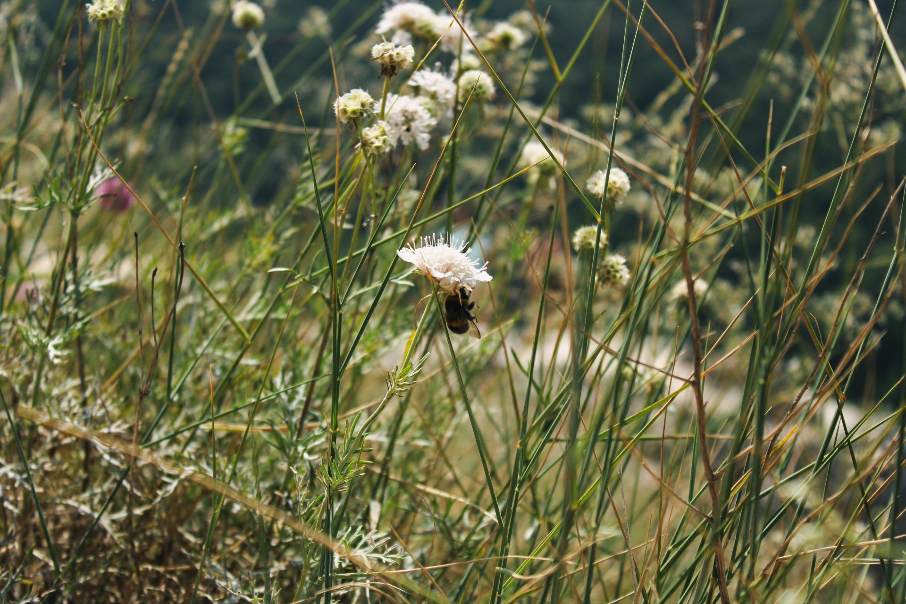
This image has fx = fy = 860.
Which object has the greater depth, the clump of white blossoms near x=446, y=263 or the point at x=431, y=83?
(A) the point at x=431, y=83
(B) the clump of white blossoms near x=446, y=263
A
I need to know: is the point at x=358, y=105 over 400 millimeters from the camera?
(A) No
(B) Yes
A
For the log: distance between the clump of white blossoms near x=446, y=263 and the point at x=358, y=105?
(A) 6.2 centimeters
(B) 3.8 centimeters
A
